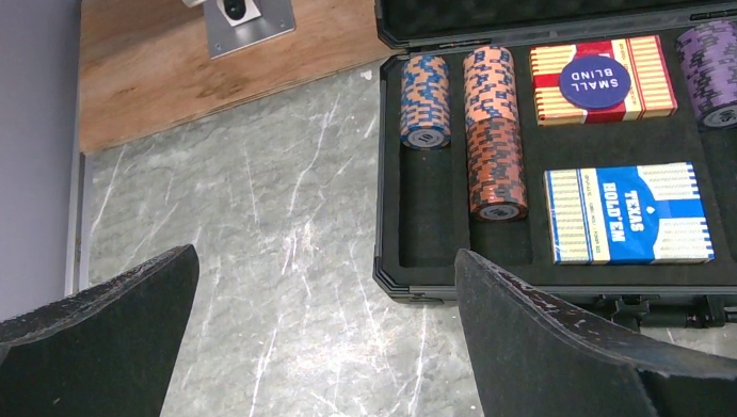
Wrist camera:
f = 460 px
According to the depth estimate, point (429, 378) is 0.37 metres from the camera.
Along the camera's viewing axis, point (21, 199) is 0.47 metres out.
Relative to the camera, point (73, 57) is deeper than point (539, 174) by 0.25 metres.
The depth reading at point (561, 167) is 0.34 metres.
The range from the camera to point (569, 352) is 0.08 metres.
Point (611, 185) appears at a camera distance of 0.32 metres.
